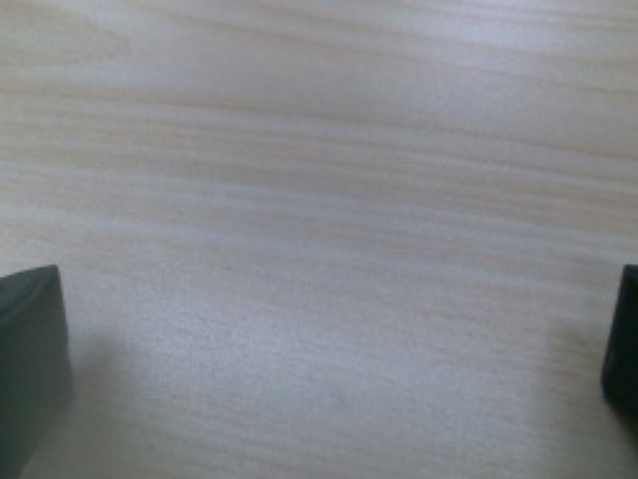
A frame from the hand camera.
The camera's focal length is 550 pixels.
point (59, 213) camera distance: 11.7 cm.
3D dist point (84, 197) to point (598, 298): 11.1 cm.
closer: point (84, 197) or point (621, 86): Point (84, 197).
point (563, 258) depth (from camera): 11.8 cm.
point (598, 298) range from camera: 11.4 cm.
